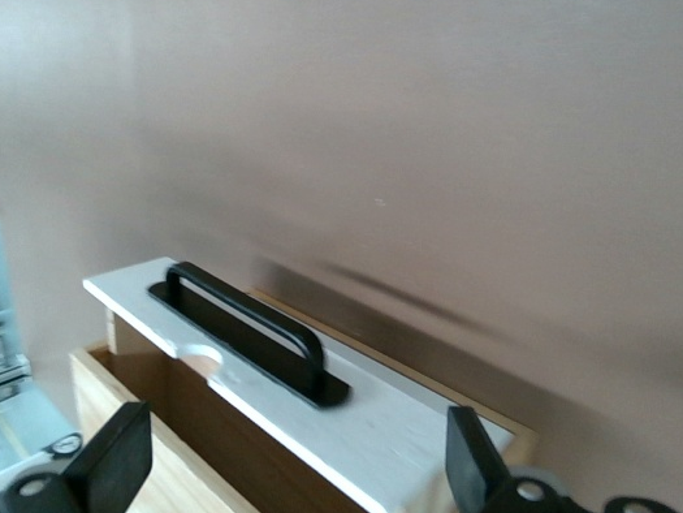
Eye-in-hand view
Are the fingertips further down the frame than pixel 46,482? no
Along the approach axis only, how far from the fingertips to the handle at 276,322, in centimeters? 15.4 cm
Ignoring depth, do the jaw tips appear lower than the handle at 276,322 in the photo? yes
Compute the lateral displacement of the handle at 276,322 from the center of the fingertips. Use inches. 1.0 in to the left
